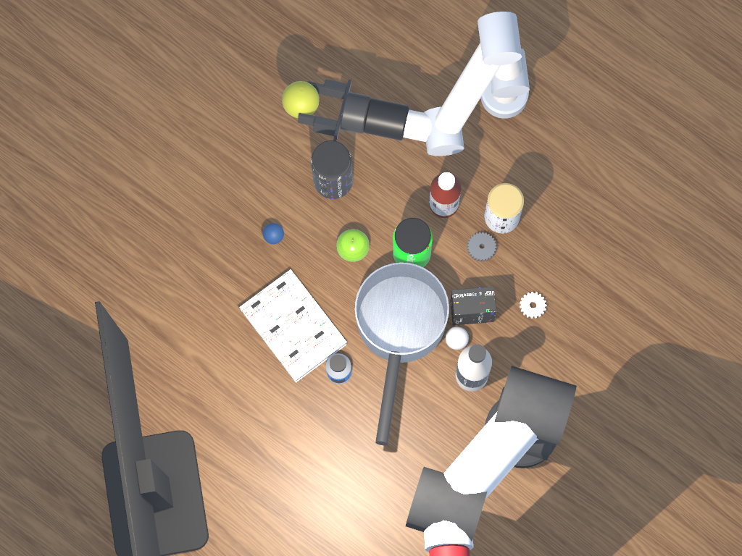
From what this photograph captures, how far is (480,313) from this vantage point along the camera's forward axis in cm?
337.9

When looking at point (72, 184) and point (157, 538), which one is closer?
point (157, 538)

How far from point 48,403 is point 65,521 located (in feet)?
0.721

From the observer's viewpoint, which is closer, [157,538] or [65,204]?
[157,538]

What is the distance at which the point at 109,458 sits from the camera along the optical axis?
3412mm

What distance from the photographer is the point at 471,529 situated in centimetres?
303.5

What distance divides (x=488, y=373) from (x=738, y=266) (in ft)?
1.784

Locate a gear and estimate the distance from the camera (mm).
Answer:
[535,300], 3471 mm

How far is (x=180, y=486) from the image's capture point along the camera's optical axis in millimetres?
3400

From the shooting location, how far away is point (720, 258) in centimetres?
349.3

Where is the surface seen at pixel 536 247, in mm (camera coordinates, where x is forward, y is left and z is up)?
(3501, -309, 57)

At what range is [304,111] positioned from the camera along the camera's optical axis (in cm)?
343.8

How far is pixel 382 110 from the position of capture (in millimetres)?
3429

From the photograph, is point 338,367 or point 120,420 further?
point 338,367

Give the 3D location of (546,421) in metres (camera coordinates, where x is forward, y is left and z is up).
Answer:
(3.029, -0.284, -0.232)

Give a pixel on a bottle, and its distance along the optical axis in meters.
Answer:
[445, 195], 3.388 meters

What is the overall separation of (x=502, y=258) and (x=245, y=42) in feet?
2.121

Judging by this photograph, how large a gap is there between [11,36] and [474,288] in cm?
102.4

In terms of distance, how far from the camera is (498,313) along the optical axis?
3.474 m
